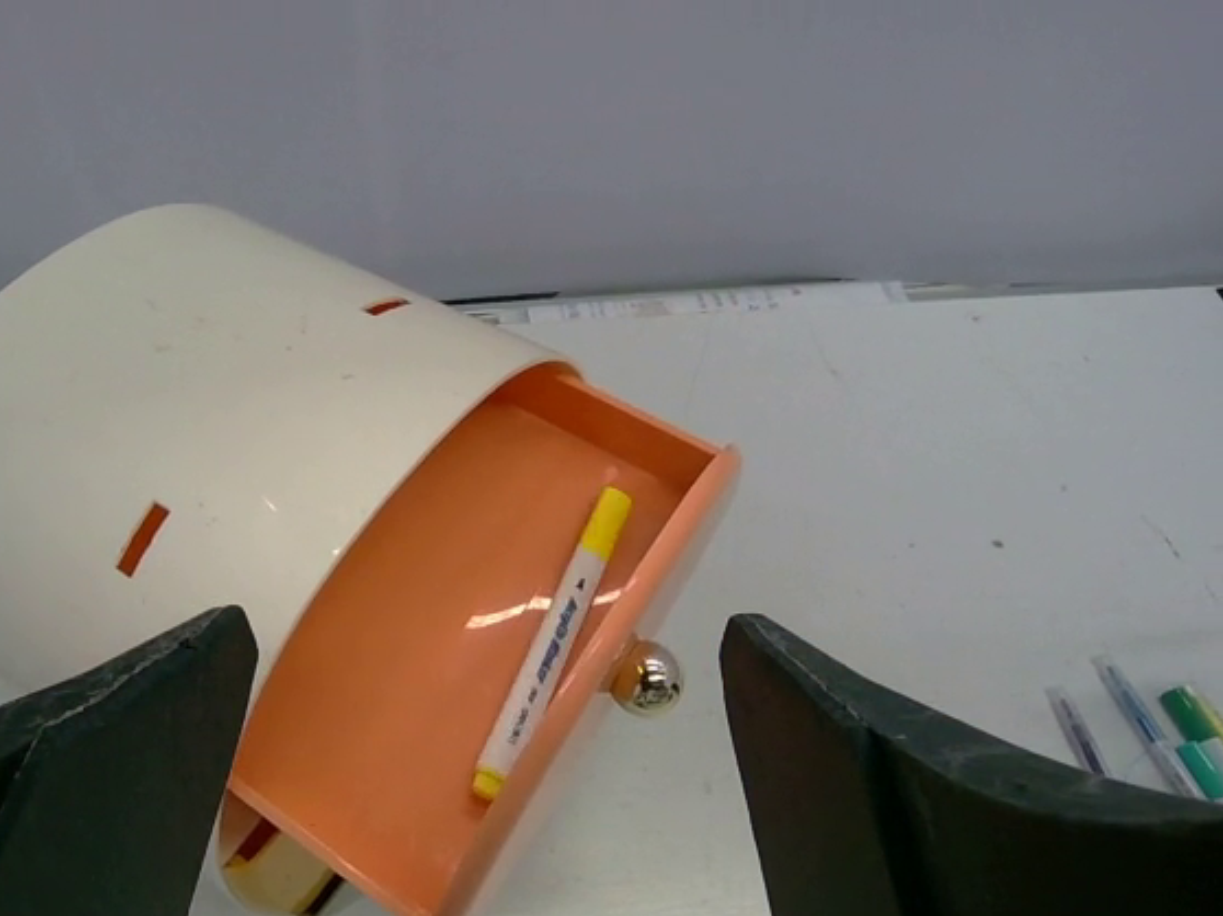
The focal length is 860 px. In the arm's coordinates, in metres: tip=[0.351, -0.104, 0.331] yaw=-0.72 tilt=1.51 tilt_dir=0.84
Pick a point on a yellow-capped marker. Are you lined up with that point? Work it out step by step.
Yellow-capped marker: pixel (538, 678)
Spot straight below the gripper: (474, 846)
Offset right in the image ≈ 0.019 m
Offset up in the image ≈ 0.054 m
Image right, in the arm's axes = (cos(yaw), sin(yaw)) = (cos(-0.72), sin(-0.72)) = (0.752, -0.659)
Image up, in the arm's axes = (-sin(yaw), cos(yaw)) = (0.659, 0.752)
Move = offset right · image right + offset up · image up = 0.019 · (0.752, -0.659) + 0.054 · (0.659, 0.752) = (0.050, 0.028) m
Target = tip + move = (0.351, -0.104) + (0.050, 0.028) = (0.401, -0.076) m
Distance to move = √(0.050² + 0.028²) = 0.057 m
Lined up (within 0.02 m)? 0.057 ≥ 0.02, so no
